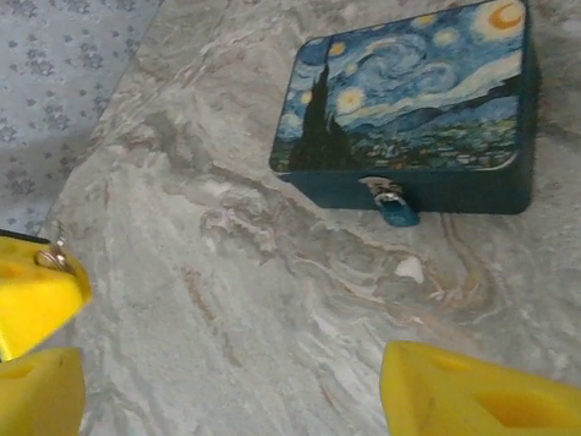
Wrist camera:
Query: Which side edge of the image, left or right, would the small blue padlock near (394, 210) reach if pushed sideways along the longest route out?
Result: Left
Query: If someone looked at this image through the back of the sheet, on which side of the small blue padlock near (394, 210) would they see the key near (54, 255), left or right?
Result: Right
Query: If I flick the key near (54, 255) sideways toward whichever left-or-right border of the image is closest, does it go left or right?
Result: Left
